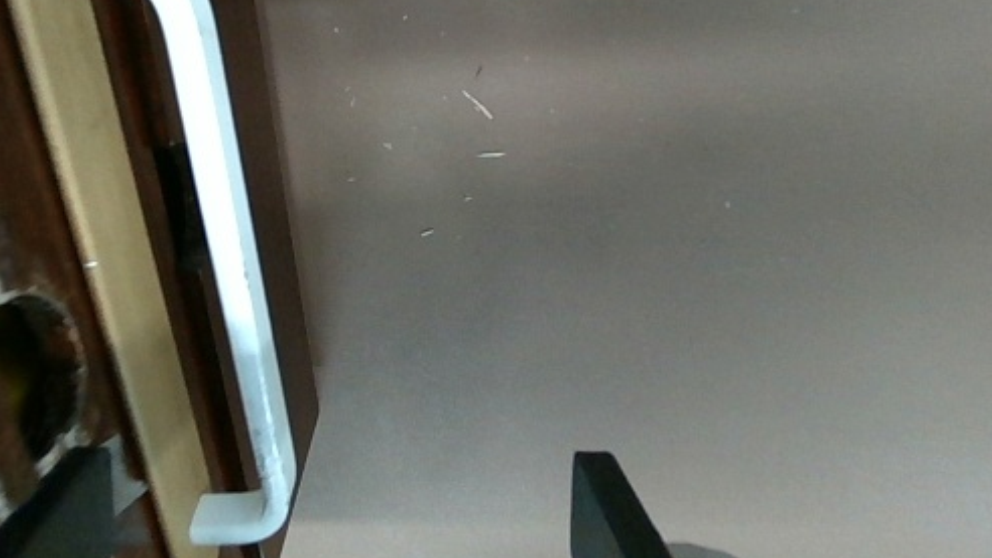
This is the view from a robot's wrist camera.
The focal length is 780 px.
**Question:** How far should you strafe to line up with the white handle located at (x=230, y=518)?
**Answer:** left: 35 mm

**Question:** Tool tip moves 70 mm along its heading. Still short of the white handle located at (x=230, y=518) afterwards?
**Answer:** nope

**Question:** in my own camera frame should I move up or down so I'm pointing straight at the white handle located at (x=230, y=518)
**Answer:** down

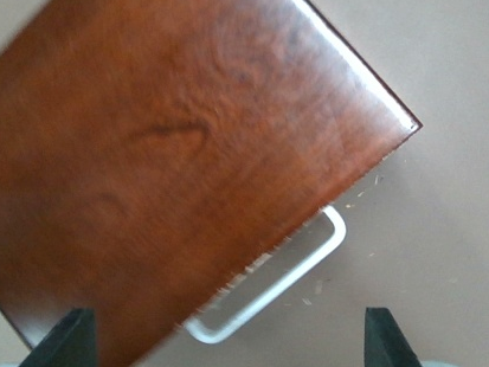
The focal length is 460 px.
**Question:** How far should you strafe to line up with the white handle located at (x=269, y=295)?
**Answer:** right: 23 mm

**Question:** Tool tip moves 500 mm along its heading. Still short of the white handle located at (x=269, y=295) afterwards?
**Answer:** nope

